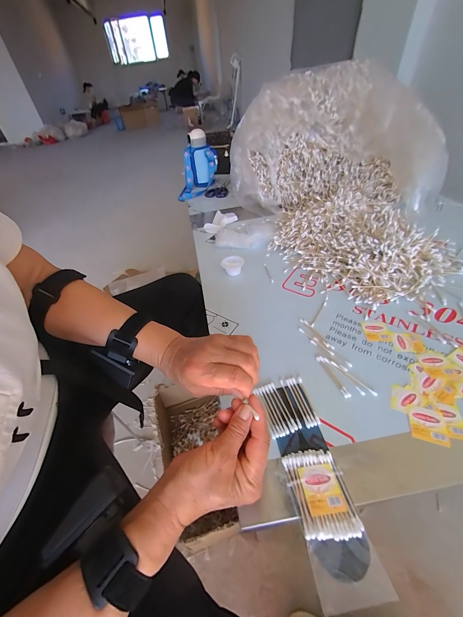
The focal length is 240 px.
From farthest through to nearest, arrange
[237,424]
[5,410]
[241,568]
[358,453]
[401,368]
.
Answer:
[241,568]
[401,368]
[358,453]
[237,424]
[5,410]

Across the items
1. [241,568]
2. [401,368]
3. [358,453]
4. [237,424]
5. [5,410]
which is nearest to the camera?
[5,410]

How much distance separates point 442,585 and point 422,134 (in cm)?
103.7

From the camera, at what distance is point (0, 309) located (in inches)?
6.66

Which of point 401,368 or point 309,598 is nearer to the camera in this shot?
point 401,368

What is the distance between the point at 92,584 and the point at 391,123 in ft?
3.225

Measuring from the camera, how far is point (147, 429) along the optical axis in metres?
0.787

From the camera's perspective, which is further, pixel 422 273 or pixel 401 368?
pixel 422 273

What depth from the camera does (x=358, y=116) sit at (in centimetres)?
67.2

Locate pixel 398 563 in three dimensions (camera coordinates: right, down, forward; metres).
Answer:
(0.359, 0.552, 0.584)

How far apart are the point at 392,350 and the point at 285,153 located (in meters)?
0.623

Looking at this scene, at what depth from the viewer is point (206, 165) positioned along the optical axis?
0.998m

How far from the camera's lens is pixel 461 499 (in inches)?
25.34

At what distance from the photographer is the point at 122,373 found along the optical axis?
12.54 inches

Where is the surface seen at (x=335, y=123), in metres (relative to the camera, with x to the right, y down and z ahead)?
(0.284, -0.516, 0.675)

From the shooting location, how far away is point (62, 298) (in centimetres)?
27.7

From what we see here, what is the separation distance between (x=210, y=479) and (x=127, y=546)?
78 millimetres

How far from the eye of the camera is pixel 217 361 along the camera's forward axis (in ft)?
0.856

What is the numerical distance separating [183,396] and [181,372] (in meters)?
0.556

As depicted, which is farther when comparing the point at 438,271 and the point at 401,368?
the point at 438,271

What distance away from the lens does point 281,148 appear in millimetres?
726

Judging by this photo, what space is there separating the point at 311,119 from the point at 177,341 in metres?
0.746

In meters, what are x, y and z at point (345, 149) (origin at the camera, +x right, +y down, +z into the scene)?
(0.322, -0.456, 0.702)
